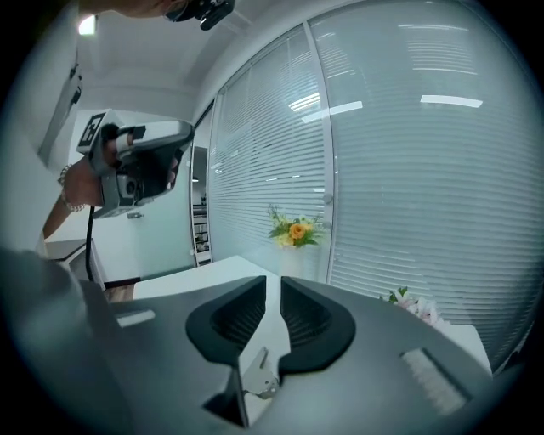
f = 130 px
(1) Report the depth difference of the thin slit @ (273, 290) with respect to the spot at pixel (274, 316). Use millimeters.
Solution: 134 mm.
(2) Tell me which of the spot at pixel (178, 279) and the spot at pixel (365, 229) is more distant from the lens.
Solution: The spot at pixel (178, 279).
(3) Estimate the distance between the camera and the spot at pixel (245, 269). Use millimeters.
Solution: 651 mm.
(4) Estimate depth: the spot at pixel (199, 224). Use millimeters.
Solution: 2159 mm.
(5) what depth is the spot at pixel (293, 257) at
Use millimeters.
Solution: 355 mm.
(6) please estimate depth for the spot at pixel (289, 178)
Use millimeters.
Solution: 540 mm.
